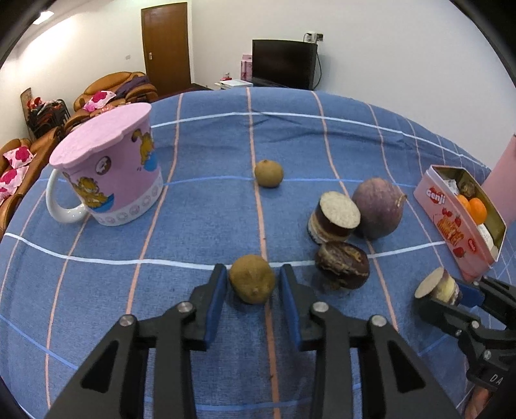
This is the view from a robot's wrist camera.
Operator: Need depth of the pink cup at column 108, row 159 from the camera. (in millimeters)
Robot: Close to 105 millimeters.
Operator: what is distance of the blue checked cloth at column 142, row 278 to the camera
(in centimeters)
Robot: I'd estimate 11.6 centimeters.
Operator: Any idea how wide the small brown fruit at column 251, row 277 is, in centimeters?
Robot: About 2.4 centimeters.
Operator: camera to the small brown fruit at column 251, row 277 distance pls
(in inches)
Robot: Around 4.0 inches.
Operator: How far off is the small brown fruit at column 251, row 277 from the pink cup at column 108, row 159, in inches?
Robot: It comes to 4.8 inches.
